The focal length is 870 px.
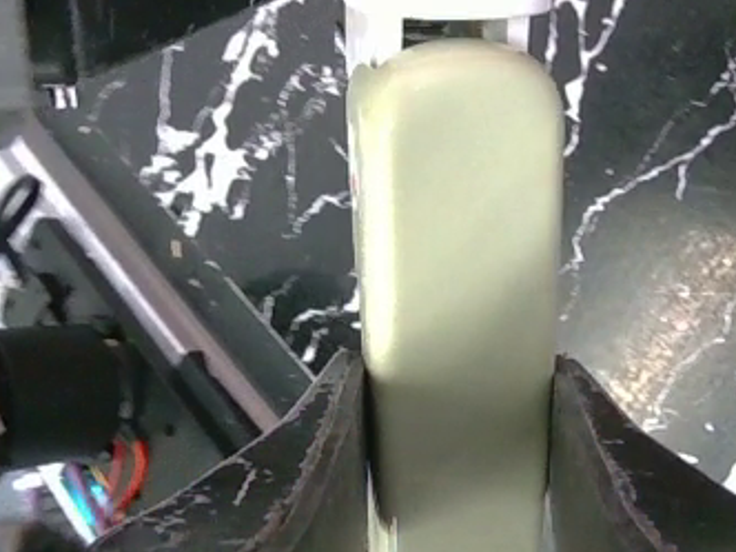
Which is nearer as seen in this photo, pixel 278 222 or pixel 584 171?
pixel 584 171

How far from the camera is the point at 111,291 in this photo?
0.44 meters

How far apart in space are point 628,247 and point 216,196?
19.8 centimetres

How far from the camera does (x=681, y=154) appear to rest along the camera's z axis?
0.25m

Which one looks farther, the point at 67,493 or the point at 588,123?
the point at 67,493

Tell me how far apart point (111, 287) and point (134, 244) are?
23 millimetres

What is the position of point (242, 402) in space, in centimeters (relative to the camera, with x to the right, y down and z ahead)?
(-5.4, 5.5, 39.0)

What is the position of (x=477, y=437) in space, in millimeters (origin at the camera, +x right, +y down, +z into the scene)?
(17, 25, 133)

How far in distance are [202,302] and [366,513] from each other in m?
0.28

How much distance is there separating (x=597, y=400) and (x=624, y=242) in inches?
6.28

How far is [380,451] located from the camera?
135mm

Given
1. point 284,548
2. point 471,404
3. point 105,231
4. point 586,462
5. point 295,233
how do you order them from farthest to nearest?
point 105,231
point 295,233
point 471,404
point 586,462
point 284,548

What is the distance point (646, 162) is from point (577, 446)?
172 mm

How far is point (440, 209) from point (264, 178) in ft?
0.85

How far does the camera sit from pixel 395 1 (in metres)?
0.12

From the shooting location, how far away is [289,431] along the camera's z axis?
109 mm

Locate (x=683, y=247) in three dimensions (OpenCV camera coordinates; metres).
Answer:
(0.095, -0.009, 0.253)

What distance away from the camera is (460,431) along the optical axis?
5.20 inches

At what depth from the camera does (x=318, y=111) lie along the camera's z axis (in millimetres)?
354

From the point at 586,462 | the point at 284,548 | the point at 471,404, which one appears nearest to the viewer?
the point at 284,548

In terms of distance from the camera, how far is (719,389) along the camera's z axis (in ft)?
0.81

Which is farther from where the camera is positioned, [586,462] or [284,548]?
[586,462]

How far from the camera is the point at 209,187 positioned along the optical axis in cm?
39.8
